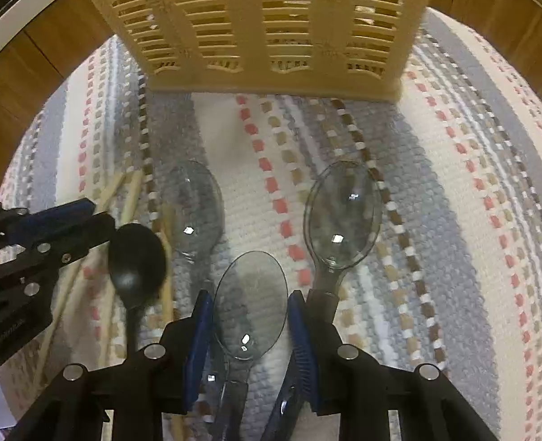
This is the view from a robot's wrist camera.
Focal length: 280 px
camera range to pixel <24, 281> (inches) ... 2.9
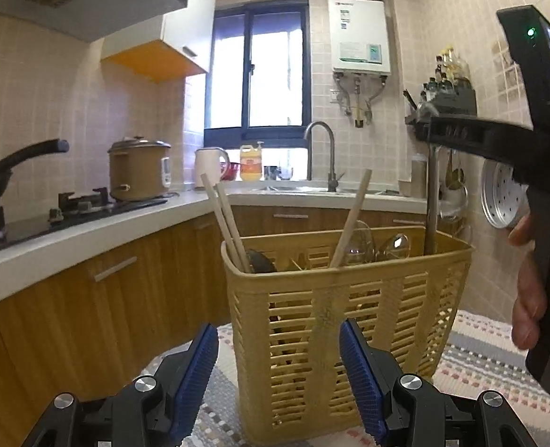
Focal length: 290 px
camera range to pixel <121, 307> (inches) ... 21.9
